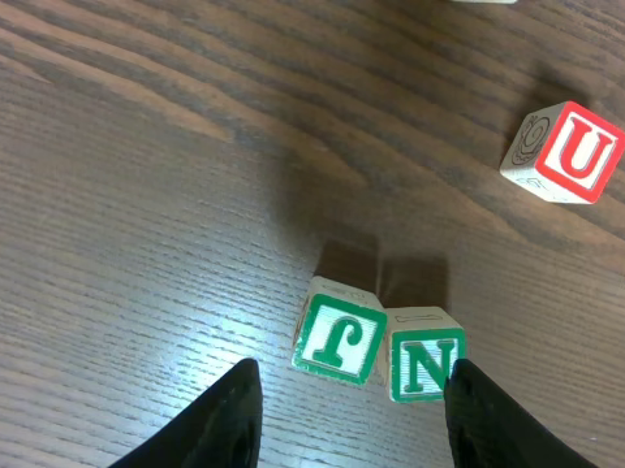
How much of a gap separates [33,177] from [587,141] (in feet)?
0.719

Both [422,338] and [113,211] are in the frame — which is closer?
[422,338]

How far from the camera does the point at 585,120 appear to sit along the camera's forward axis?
0.151 m

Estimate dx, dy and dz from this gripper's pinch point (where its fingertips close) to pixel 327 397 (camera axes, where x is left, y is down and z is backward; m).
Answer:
(0.001, 0.040, -0.096)

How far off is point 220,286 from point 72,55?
0.110m

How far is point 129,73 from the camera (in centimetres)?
17.6

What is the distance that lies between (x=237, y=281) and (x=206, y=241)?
0.022m

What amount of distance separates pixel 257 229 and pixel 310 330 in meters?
0.051

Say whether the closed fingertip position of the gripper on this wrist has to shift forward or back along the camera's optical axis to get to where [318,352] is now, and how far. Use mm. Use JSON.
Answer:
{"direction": "forward", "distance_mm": 63}

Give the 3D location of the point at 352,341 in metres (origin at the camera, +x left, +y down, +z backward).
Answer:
(-0.015, 0.040, -0.158)

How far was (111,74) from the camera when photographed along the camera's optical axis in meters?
0.176

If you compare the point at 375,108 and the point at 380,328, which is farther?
the point at 375,108

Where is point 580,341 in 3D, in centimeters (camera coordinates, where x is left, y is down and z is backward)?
(-12.8, 5.2, -19.1)

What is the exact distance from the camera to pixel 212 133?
7.05 inches

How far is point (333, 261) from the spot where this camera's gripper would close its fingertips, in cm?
9.3

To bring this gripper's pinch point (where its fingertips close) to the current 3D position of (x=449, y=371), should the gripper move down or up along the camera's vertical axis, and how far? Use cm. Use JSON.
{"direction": "down", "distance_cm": 1.9}

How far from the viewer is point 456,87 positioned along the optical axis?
0.586 ft

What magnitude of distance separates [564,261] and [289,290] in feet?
0.419

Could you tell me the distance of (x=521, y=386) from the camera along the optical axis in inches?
7.58

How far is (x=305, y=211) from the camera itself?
0.600ft

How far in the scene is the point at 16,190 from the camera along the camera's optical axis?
0.180 meters

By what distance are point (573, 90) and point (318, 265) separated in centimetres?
13.9

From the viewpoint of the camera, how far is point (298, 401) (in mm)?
191

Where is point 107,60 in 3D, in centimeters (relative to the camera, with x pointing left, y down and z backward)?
(8.2, -7.0, -17.6)

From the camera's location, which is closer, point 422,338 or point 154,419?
point 422,338
